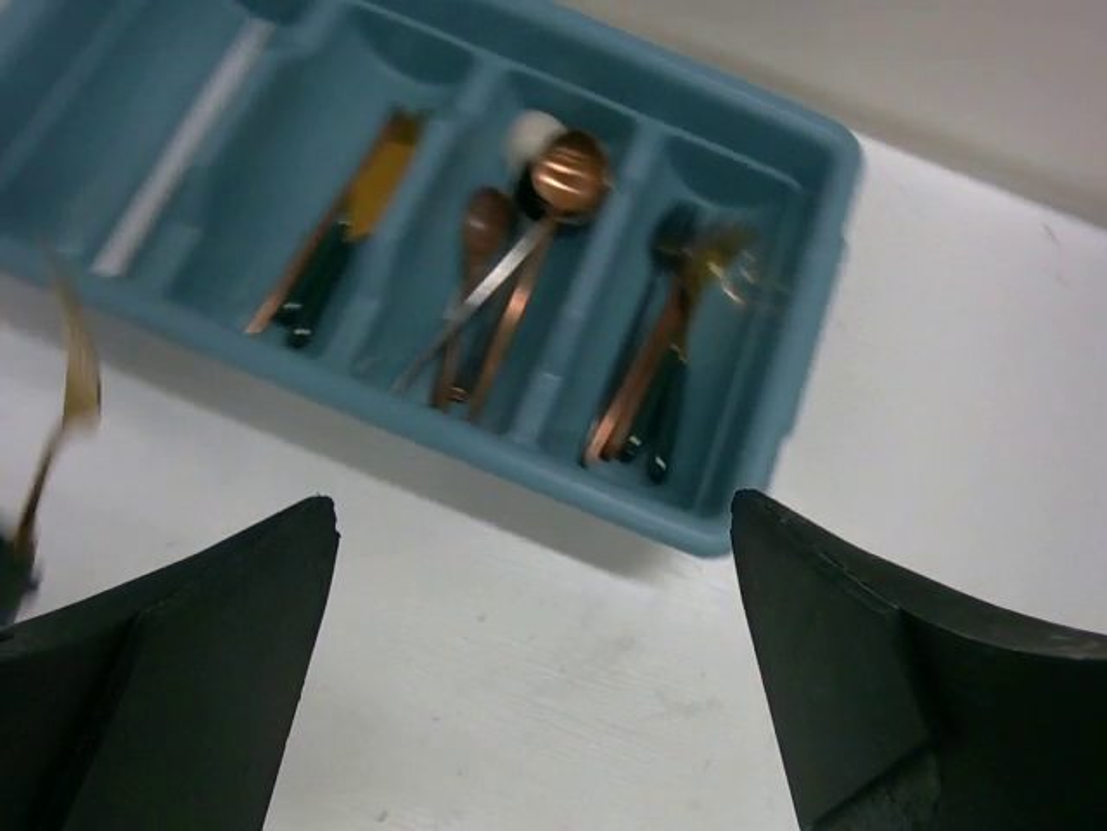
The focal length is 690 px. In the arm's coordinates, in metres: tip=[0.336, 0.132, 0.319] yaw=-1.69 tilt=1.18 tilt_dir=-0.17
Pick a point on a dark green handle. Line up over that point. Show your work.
Dark green handle: pixel (659, 463)
Going straight down, the gripper lands at: (493, 593)
Gap right in the picture ≈ 0.103 m
Gap up in the picture ≈ 0.080 m
Picture right, in the arm's axes = (cos(yaw), sin(yaw)) = (cos(-1.69), sin(-1.69)) = (-0.119, -0.993)
Picture up, in the arm's axes = (-sin(yaw), cos(yaw)) = (0.993, -0.119)
Move = gap right · picture right + gap up · picture up = 0.103 · (-0.119, -0.993) + 0.080 · (0.993, -0.119) = (0.067, -0.112) m
Goal = tip + move = (0.336, 0.132) + (0.067, -0.112) = (0.403, 0.020) m
Length of the move = √(0.067² + (-0.112)²) = 0.131 m
Lined up to begin with (within 0.02 m)? 0.131 ≥ 0.02, so no
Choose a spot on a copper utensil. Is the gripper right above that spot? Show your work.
Copper utensil: pixel (490, 212)
Going straight down, the gripper lands at: (493, 593)
Gap right in the picture ≈ -0.009 m
Gap up in the picture ≈ 0.247 m
Picture right, in the arm's axes = (cos(yaw), sin(yaw)) = (cos(-1.69), sin(-1.69)) = (-0.119, -0.993)
Picture up, in the arm's axes = (-sin(yaw), cos(yaw)) = (0.993, -0.119)
Move = gap right · picture right + gap up · picture up = -0.009 · (-0.119, -0.993) + 0.247 · (0.993, -0.119) = (0.246, -0.020) m
Goal = tip + move = (0.336, 0.132) + (0.246, -0.020) = (0.582, 0.112) m
Length of the move = √(0.246² + (-0.020)²) = 0.247 m
Lined up (within 0.02 m)? 0.247 ≥ 0.02, so no
